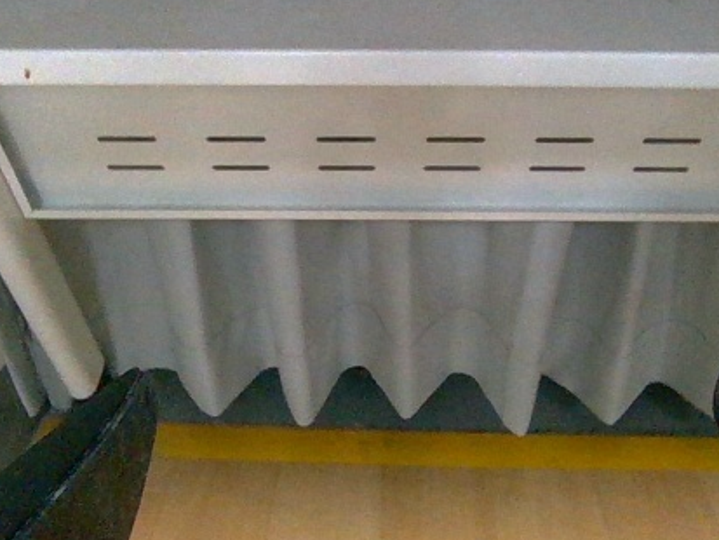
> How far apart are the surface at [336, 535] and the surface at [192, 349] in real space, point to point?
243 millimetres
> How much depth separates the surface at [110, 431] from the surface at [456, 532]?
641 millimetres
> Where along the depth axis is the surface at [317, 2], counting from the camera?
418 millimetres
> I'd like the distance from the camera to the surface at [566, 492].
756 millimetres
> How far away does the surface at [192, 349] sit from the point where this was shot?
747 millimetres
> Is the surface at [632, 155] in excess of 300 millimetres from the lens? Reply YES or NO.
YES
> At what distance from the camera does the surface at [336, 535] appear?
724 millimetres
> Tell me how far it is between the surface at [110, 431] and the surface at [317, 2].
380 millimetres
